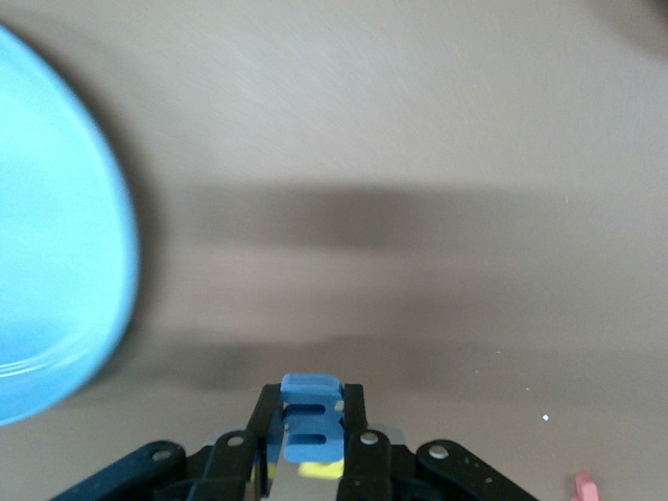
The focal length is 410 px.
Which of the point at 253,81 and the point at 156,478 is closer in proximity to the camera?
the point at 156,478

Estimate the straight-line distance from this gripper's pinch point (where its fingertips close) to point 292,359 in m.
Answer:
0.054

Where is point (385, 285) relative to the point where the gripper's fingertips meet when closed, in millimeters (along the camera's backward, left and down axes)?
(-42, -35, -47)

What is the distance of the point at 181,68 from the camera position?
0.177 metres

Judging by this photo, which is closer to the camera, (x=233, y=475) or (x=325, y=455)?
(x=233, y=475)

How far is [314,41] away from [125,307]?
146mm

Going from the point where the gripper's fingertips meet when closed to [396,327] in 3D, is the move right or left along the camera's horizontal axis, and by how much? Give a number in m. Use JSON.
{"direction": "right", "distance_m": 0.041}

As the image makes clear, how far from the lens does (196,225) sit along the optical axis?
196 millimetres

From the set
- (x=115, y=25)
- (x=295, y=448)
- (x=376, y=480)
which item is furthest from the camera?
(x=115, y=25)

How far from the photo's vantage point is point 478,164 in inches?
7.52

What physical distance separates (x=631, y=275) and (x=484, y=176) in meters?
0.095

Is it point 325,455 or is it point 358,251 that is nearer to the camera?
point 325,455

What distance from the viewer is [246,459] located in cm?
10.8

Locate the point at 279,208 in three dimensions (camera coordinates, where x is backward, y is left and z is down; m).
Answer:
(-0.195, 0.028, -0.023)

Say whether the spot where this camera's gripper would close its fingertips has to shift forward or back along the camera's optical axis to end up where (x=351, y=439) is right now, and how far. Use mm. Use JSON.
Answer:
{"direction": "back", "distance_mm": 46}

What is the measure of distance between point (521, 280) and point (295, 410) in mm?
132

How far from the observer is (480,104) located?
0.184 metres

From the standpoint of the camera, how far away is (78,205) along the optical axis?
0.180 m

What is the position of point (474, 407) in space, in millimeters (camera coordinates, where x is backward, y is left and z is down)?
(-226, -77, 86)

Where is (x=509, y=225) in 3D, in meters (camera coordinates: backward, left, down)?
(-0.199, -0.085, -0.014)

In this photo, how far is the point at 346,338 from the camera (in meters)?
0.214

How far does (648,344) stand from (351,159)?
0.621ft

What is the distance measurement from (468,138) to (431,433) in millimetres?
162

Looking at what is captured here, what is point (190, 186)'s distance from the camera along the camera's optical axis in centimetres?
19.1

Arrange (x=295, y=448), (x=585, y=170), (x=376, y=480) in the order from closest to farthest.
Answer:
(x=376, y=480), (x=295, y=448), (x=585, y=170)

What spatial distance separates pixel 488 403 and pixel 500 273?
0.250ft

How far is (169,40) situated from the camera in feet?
0.571
